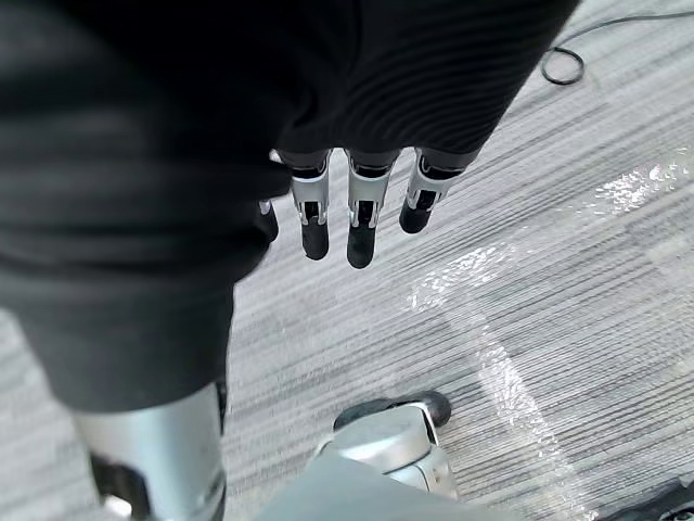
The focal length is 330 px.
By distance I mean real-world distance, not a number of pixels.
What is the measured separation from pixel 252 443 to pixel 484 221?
1.786ft

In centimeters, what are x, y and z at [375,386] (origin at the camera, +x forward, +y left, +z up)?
(53.0, -6.5, -18.3)

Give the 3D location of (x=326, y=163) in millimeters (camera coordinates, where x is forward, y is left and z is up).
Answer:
(136, 4, 46)

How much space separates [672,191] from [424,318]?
16.25 inches

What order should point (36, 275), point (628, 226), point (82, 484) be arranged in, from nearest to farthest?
point (36, 275)
point (628, 226)
point (82, 484)

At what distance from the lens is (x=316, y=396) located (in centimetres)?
55.3

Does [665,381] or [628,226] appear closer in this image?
[665,381]

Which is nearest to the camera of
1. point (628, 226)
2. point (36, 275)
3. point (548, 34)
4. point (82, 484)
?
point (36, 275)

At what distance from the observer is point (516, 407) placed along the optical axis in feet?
1.54

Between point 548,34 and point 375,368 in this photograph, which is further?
point 375,368

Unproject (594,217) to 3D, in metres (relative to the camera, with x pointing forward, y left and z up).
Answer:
(0.499, -0.398, 0.086)

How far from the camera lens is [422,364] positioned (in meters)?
0.52

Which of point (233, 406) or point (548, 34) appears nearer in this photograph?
point (548, 34)

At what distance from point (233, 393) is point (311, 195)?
1.802 ft

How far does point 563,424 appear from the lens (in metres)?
0.45

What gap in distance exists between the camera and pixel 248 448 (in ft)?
1.86

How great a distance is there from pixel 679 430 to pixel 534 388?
0.17 meters

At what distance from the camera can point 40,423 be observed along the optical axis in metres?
0.71

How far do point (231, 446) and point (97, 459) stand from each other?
1.987ft

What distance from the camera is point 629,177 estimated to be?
0.50 m

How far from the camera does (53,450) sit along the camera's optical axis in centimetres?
68.8

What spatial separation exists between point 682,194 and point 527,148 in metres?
0.23

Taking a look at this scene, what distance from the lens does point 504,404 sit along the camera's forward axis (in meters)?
0.48
